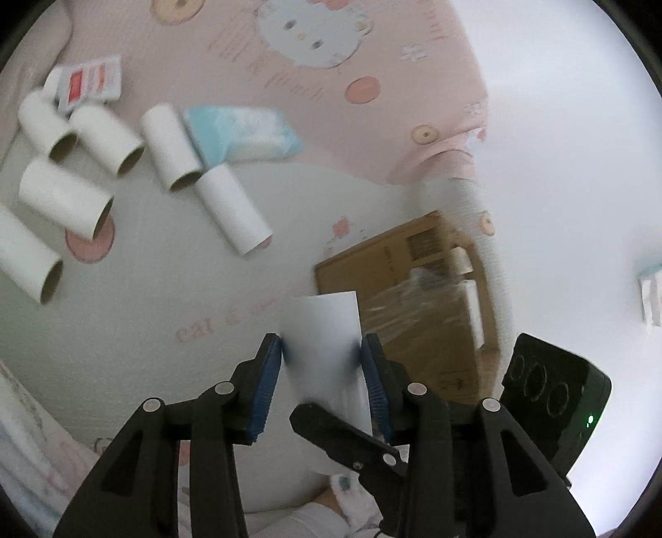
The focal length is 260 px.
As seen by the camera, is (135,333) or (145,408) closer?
(145,408)

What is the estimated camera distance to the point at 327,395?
0.11 metres

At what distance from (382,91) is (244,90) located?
264 millimetres

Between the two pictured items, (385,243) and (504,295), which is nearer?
(385,243)

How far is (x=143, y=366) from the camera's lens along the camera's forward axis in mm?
172

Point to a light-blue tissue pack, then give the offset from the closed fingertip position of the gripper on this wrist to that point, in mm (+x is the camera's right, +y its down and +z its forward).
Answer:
[244, 133], offset (-99, -208, 137)

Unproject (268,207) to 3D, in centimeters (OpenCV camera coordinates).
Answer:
(-7.9, -9.2, 33.8)

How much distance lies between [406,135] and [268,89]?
34.0cm

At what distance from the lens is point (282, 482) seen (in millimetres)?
228

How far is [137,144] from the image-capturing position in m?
0.17

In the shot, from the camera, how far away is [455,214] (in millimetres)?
502

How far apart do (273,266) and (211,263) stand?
8.6cm

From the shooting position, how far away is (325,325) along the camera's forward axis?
11.2 centimetres

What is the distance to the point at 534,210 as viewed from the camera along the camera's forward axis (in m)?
0.50

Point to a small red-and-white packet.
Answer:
(89,81)

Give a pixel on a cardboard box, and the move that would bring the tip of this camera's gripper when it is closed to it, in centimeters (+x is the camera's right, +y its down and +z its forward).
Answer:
(414, 298), offset (9.5, -0.9, 13.1)

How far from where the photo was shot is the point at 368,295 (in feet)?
1.00

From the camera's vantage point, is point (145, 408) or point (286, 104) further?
point (286, 104)

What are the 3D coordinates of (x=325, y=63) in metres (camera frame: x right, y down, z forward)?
(0.000, -0.341, 0.308)

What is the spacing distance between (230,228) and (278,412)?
21.5 centimetres
